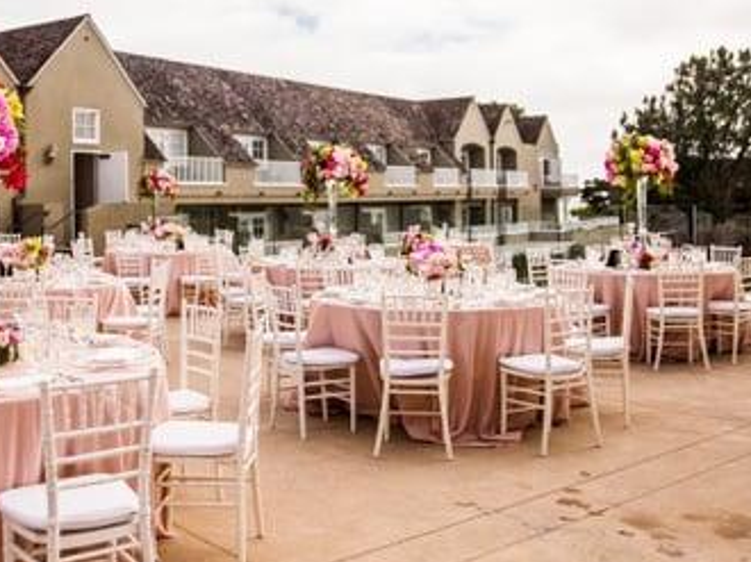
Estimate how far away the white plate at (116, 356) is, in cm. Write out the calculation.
Edge pixels: (75, 358), (149, 357)
Real span ≈ 43.2 cm
Apparent span = √((149 − 75)² + (358 − 357)²) = 74 px
Focal length ≈ 840 px
Depth = focal length × real span ÷ apparent span = 840 × 43.2 ÷ 74 = 490.4 cm
